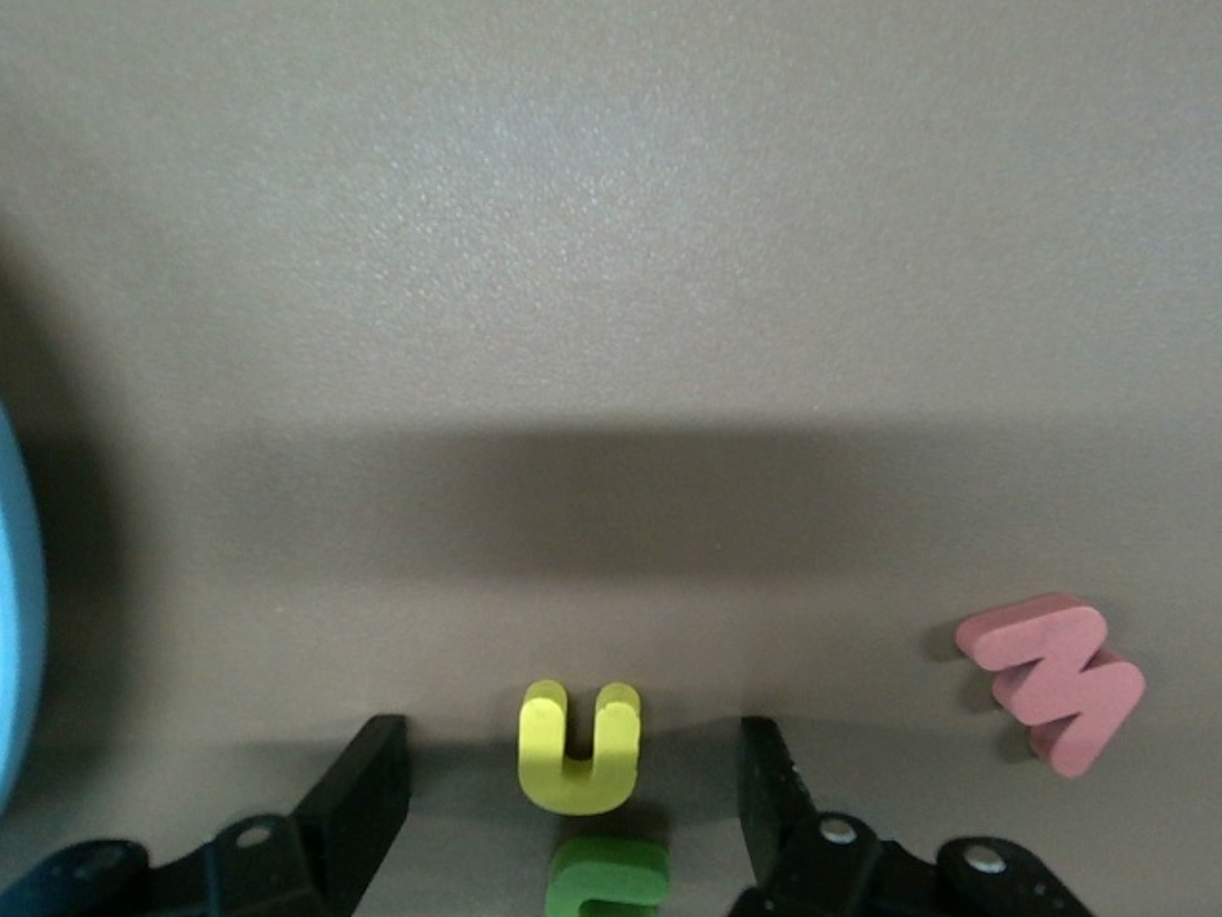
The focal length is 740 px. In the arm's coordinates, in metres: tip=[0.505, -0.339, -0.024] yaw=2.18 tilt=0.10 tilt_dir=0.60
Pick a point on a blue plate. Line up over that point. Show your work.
Blue plate: at (23, 581)
Where the gripper would land: (570, 746)
Error right in the picture ~ -0.081 m
Error up in the picture ~ 0.055 m
Picture right, in the arm's axes = (cos(yaw), sin(yaw)) = (cos(2.18), sin(2.18)) = (-0.572, 0.820)
Picture up, in the arm's axes = (-sin(yaw), cos(yaw)) = (-0.820, -0.572)
Move = error right * picture right + error up * picture up = -0.081 * (-0.572, 0.820) + 0.055 * (-0.820, -0.572) = (0.001, -0.098) m
Goal = tip + move = (0.505, -0.339) + (0.001, -0.098) = (0.506, -0.437) m
Distance to move = sqrt(0.001**2 + (-0.098)**2) = 0.098 m
Lined up before moving (within 0.02 m)? 0.098 >= 0.02, so no
